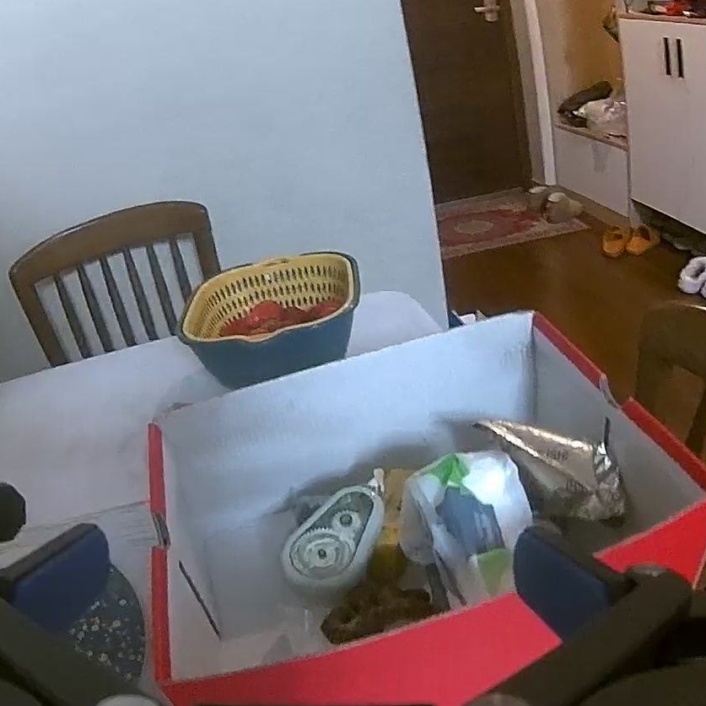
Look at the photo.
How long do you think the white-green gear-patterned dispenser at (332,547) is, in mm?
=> 78 mm
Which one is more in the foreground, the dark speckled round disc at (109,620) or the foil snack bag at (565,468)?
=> the foil snack bag
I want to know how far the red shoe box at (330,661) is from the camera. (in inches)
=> 9.5 in
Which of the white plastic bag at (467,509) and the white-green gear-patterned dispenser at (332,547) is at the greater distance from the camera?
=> the white-green gear-patterned dispenser
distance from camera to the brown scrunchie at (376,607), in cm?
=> 33.7 cm
